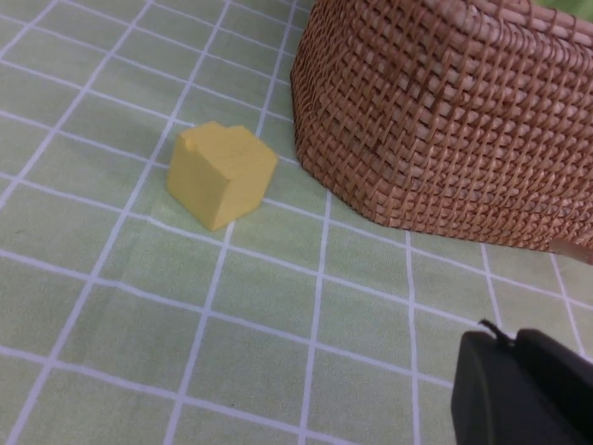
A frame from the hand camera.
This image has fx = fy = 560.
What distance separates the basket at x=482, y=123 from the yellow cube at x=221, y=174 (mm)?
124 millimeters
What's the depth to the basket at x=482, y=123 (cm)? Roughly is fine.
26 centimeters
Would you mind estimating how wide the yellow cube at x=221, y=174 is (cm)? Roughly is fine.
5 centimeters
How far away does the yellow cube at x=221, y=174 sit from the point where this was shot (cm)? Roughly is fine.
24 centimeters
